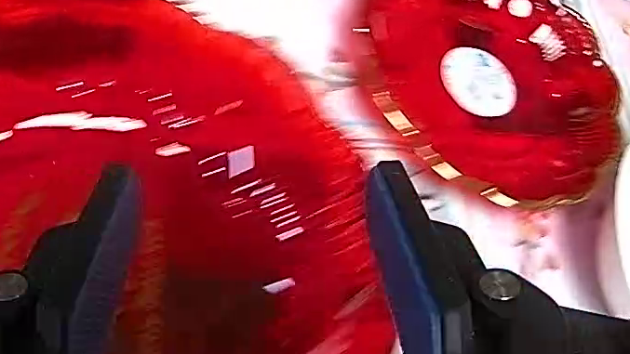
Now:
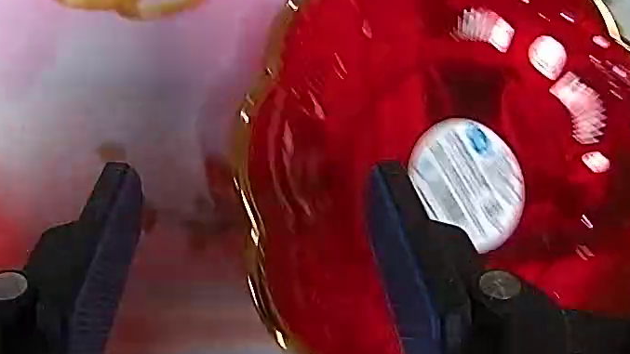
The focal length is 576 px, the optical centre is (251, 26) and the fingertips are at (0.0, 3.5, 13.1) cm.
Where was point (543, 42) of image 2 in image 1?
[519, 7]
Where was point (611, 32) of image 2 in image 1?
[565, 4]
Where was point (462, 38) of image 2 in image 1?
[470, 0]
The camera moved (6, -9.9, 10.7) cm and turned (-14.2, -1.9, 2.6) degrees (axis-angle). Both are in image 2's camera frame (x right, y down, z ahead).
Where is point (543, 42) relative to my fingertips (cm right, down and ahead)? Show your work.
Same point in image 1: (519, 7)
Lens distortion: large, but it has little effect on this depth
With the camera's turn undone = (519, 7) rotated by (14.2, 1.9, -2.6) degrees = (550, -155)
Parallax in y = -155 - 42 = -197 px
Pixels from centre = -155 - 26 = -181 px
Depth = (focal length * move down - pixels from centre * move ahead) / parallax = (576 * (-9.9) - (-181) * 10.7) / (-197) = (-5702.4 - (-1936.7)) / (-197) = -3765.7 / (-197) = 19.1 cm
Right of the camera ≈ 10.7 cm
Down from the camera ≈ 0.6 cm
Offset = (right, down, depth) - fingertips = (10.7, 0.6, 19.1) - (0.0, 3.5, 13.1) = (10.7, -2.9, 6.0) cm
Is that point where the fingertips would close? no
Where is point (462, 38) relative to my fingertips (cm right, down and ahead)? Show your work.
Same point in image 1: (470, 0)
Lens distortion: small
With the camera's turn undone = (470, 0) rotated by (14.2, 1.9, -2.6) degrees = (498, -160)
Parallax in y = -160 - 38 = -198 px
Pixels from centre = -160 - 26 = -186 px
Depth = (focal length * move down - pixels from centre * move ahead) / parallax = (576 * (-9.9) - (-186) * 10.7) / (-198) = (-5702.4 - (-1990.2)) / (-198) = -3712.2 / (-198) = 18.7 cm
Right of the camera ≈ 7.2 cm
Down from the camera ≈ 0.4 cm
Offset = (right, down, depth) - fingertips = (7.2, 0.4, 18.7) - (0.0, 3.5, 13.1) = (7.2, -3.1, 5.6) cm
Is that point where the fingertips would close? no
